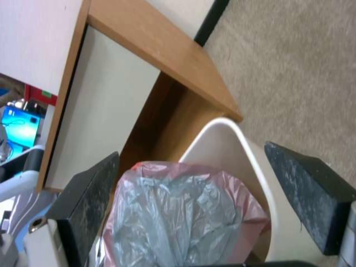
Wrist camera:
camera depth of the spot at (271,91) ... 494 millimeters
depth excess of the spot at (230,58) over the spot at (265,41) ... 97 millimeters
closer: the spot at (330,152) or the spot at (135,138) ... the spot at (330,152)
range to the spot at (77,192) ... 82 millimeters
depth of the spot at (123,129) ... 450 millimeters
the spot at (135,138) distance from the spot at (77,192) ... 740 millimeters
